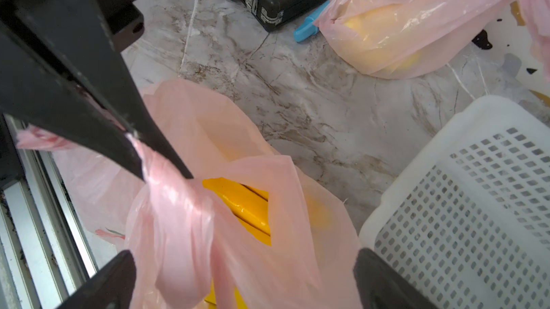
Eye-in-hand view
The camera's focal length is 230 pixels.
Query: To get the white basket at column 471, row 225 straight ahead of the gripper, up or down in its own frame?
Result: Down.
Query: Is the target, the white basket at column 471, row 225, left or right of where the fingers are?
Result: Right.
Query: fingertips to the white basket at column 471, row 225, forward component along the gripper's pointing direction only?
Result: 164 mm.
